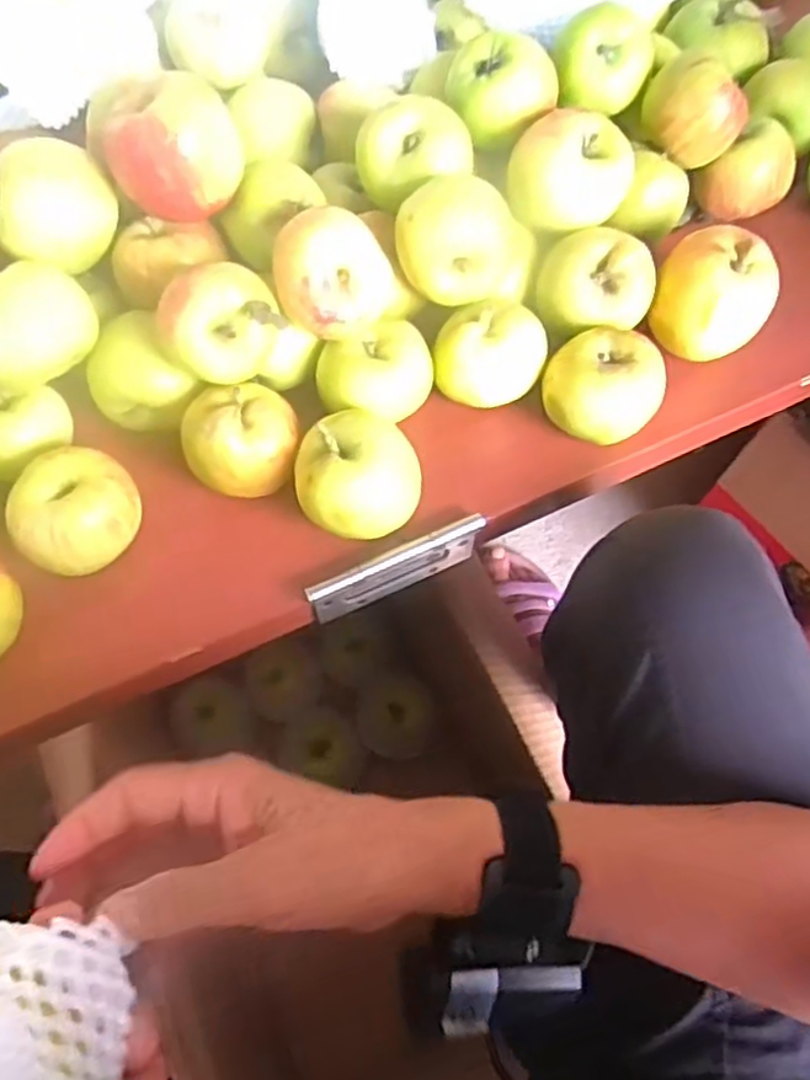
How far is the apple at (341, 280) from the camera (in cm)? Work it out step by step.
Opposite edges: (332, 205), (332, 339)
True span ≈ 6.9 cm
Span in the image = 339 - 205 = 134 px
Focal length ≈ 780 px
Depth = focal length * true span / span in the image = 780 * 6.9 / 134 = 40.2 cm
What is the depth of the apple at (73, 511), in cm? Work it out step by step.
Opposite edges: (4, 511), (142, 511)
True span ≈ 7.3 cm
Span in the image = 142 - 4 = 138 px
Depth = focal length * true span / span in the image = 780 * 7.3 / 138 = 41.3 cm
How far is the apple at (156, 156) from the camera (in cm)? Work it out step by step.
Opposite edges: (88, 147), (244, 147)
True span ≈ 8.1 cm
Span in the image = 244 - 88 = 156 px
Depth = focal length * true span / span in the image = 780 * 8.1 / 156 = 40.5 cm
